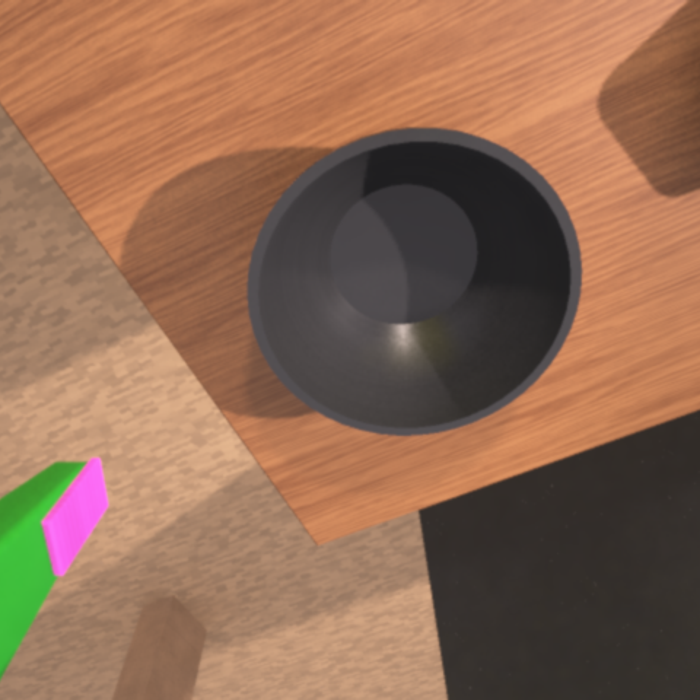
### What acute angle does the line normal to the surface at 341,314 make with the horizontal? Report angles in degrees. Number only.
45

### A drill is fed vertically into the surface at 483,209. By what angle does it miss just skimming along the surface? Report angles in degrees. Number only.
43

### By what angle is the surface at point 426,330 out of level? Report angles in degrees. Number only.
45

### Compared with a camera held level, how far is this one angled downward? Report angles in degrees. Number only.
60

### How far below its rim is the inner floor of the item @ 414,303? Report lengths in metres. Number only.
0.055

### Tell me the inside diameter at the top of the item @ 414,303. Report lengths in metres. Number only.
0.140

